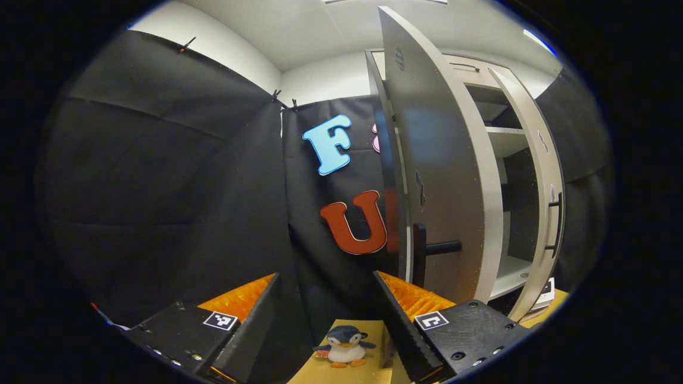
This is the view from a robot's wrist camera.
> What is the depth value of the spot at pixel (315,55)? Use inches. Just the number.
46.2
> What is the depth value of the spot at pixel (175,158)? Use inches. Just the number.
14.8
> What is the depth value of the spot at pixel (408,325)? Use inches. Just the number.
2.6
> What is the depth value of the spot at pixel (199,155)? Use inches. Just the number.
18.1
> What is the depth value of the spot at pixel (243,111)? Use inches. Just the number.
24.6
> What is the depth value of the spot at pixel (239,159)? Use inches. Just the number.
24.6
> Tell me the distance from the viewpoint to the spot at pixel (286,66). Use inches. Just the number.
49.7
